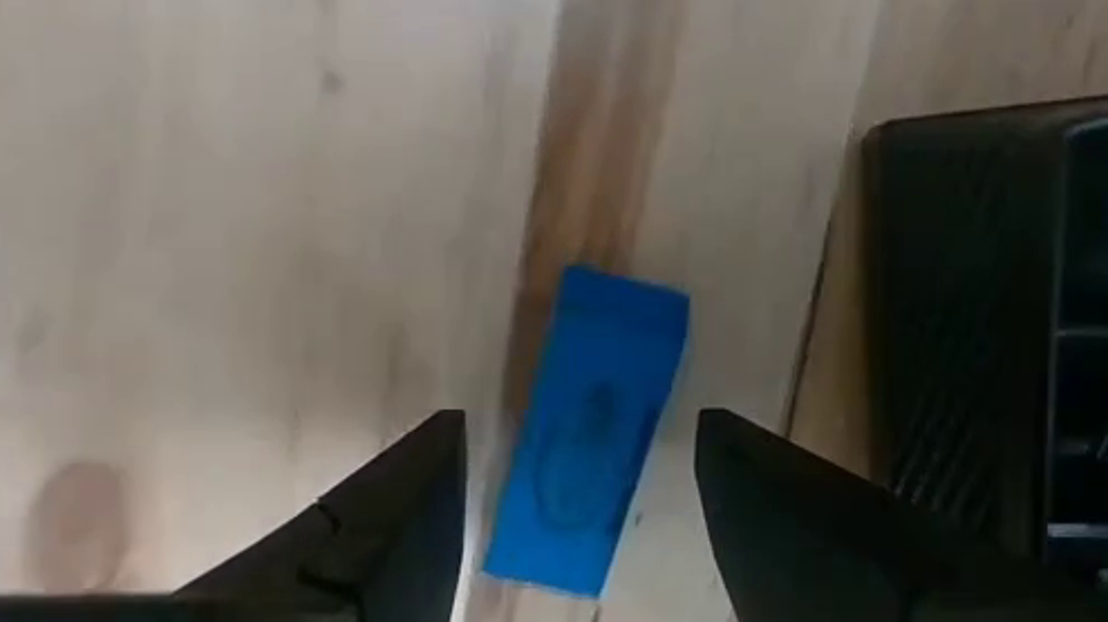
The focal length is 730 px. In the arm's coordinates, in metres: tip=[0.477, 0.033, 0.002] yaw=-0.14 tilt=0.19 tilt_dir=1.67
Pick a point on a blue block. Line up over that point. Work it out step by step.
Blue block: pixel (583, 430)
Going straight down, the gripper lands at: (591, 437)
Offset right in the image ~ -0.002 m
Offset up in the image ~ 0.002 m
Image right, in the arm's axes = (cos(yaw), sin(yaw)) = (cos(-0.14), sin(-0.14)) = (0.990, -0.140)
Image up, in the arm's axes = (-sin(yaw), cos(yaw)) = (0.140, 0.990)
Move = offset right * image right + offset up * image up = -0.002 * (0.990, -0.140) + 0.002 * (0.140, 0.990) = (-0.002, 0.002) m
Goal = tip + move = (0.477, 0.033) + (-0.002, 0.002) = (0.475, 0.035) m
Length of the move = sqrt((-0.002)**2 + 0.002**2) = 0.003 m
Lined up to begin with (within 0.02 m)? 0.003 < 0.02, so yes
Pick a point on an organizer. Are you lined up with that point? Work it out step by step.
Organizer: pixel (1048, 334)
Going straight down, the gripper lands at: (591, 437)
Offset right in the image ~ 0.043 m
Offset up in the image ~ 0.022 m
Image right, in the arm's axes = (cos(yaw), sin(yaw)) = (cos(-0.14), sin(-0.14)) = (0.990, -0.140)
Image up, in the arm's axes = (-sin(yaw), cos(yaw)) = (0.140, 0.990)
Move = offset right * image right + offset up * image up = 0.043 * (0.990, -0.140) + 0.022 * (0.140, 0.990) = (0.046, 0.016) m
Goal = tip + move = (0.477, 0.033) + (0.046, 0.016) = (0.523, 0.049) m
Length of the move = sqrt(0.046**2 + 0.016**2) = 0.049 m
Lined up (within 0.02 m)? 0.049 >= 0.02, so no
